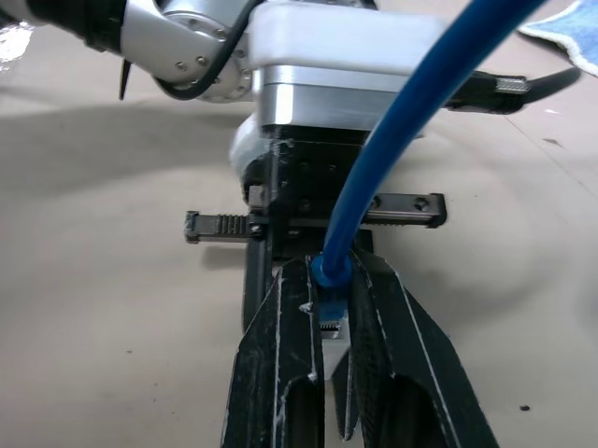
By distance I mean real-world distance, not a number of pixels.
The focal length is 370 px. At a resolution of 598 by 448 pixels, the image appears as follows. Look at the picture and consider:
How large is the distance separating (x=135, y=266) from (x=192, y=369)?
0.171 feet

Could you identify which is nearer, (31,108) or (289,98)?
(289,98)

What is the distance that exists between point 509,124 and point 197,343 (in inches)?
9.83

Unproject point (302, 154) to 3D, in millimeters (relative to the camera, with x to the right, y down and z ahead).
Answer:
(2, -20, 108)

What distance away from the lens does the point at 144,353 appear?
0.132m

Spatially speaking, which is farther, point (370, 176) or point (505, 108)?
point (505, 108)

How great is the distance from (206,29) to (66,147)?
104mm

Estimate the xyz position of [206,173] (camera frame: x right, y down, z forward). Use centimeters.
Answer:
(-4.7, -2.7, 19.8)

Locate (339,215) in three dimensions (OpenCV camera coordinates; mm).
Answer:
(9, -2, 70)

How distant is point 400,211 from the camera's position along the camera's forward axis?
0.134m

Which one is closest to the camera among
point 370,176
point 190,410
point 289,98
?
point 370,176

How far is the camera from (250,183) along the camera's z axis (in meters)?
0.133

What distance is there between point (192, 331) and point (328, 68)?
0.104 m

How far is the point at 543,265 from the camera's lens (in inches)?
6.83

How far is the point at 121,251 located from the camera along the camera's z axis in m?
0.160

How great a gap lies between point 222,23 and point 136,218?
0.333ft

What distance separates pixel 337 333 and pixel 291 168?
0.050 meters

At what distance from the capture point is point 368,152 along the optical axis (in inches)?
2.39

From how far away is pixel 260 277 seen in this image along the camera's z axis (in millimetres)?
120

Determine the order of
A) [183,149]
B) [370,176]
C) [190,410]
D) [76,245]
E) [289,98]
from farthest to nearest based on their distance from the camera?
[183,149] > [76,245] > [190,410] > [289,98] > [370,176]

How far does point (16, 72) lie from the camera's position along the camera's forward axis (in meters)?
0.250

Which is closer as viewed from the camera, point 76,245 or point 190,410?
point 190,410

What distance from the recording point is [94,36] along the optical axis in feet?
0.589
